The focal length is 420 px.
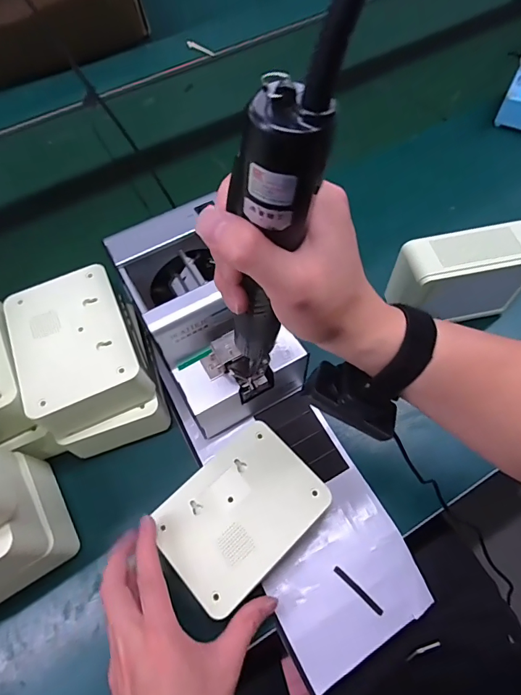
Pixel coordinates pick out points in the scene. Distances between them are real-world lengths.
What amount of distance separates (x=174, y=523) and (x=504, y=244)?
42.0cm

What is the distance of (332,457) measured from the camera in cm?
43.7

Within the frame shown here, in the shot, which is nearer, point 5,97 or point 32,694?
point 32,694

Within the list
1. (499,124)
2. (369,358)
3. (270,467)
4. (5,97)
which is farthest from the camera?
(5,97)

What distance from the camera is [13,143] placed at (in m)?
0.73

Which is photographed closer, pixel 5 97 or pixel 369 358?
pixel 369 358

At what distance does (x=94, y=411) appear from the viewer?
1.264ft

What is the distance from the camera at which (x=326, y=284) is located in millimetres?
221

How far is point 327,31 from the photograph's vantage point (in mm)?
142

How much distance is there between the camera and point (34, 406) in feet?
1.17

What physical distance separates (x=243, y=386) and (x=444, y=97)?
66.3 cm

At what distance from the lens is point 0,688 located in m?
0.36

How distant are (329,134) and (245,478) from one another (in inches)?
11.56

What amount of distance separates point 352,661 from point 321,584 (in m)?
0.07

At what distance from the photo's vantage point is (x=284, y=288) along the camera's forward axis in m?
0.21

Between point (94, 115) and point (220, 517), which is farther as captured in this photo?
point (94, 115)

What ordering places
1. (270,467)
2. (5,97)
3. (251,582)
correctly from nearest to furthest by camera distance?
(251,582) < (270,467) < (5,97)

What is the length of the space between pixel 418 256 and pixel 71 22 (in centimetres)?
77.3

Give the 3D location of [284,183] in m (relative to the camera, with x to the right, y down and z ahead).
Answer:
(0.010, -0.070, 0.179)

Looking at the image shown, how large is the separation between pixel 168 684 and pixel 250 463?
6.54 inches

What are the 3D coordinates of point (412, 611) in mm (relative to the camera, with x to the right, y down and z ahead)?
(141, 245, 388)

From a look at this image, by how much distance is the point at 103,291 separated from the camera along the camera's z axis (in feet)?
1.34

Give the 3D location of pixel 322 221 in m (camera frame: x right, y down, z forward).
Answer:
(0.033, -0.067, 0.225)
